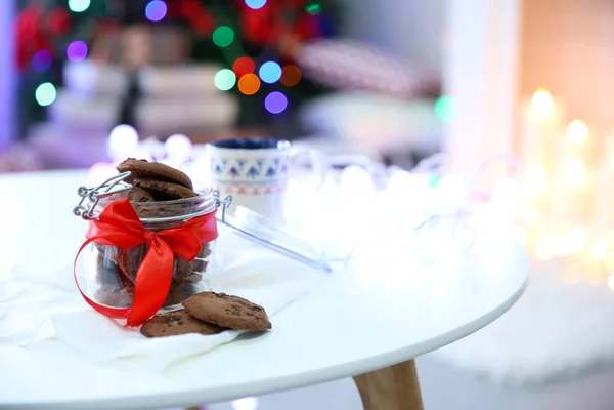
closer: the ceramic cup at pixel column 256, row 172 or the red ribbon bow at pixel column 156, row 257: the red ribbon bow
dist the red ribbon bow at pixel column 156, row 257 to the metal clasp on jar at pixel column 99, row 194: 7 cm
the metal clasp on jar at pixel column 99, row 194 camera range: 84 cm
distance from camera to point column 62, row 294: 89 cm
